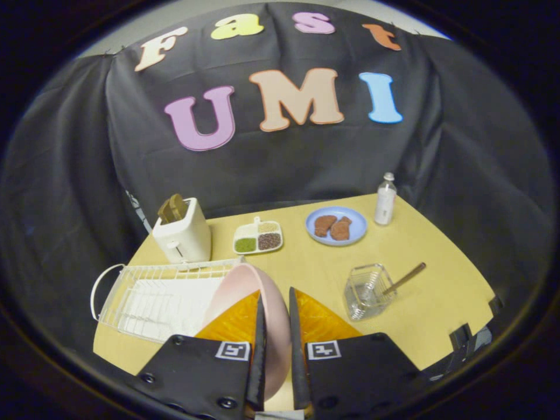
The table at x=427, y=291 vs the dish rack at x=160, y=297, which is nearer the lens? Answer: The table.
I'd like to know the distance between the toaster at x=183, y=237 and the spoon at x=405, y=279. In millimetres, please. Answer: 495 millimetres.
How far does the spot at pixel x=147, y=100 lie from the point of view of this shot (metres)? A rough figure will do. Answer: 0.54 metres.
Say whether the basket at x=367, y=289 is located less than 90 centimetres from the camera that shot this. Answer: Yep.
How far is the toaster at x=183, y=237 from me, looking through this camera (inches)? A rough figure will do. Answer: 17 inches.
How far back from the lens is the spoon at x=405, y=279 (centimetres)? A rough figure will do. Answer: 24 centimetres.
